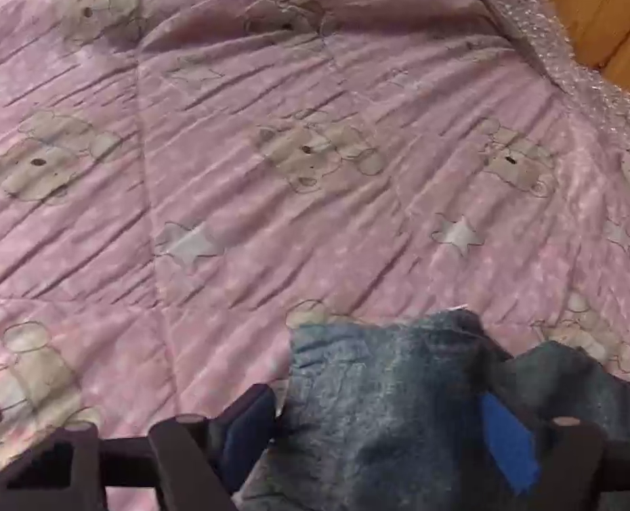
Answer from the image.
- foreground pick, the pink quilt at [171, 145] vs pixel [37, 256]: pixel [37, 256]
- range the pink quilt at [171, 145] to pixel [627, 220]: 291mm
- pixel [350, 197] or pixel [99, 342] nearer camera: pixel [99, 342]
- line length pixel [99, 342] to pixel [350, 197]: 137mm
- nearer the camera, pixel [578, 280] or pixel [627, 220]: pixel [578, 280]
- Distance (pixel [578, 280], pixel [149, 47]): 288mm
- lens-to-pixel [149, 47] distance: 278mm
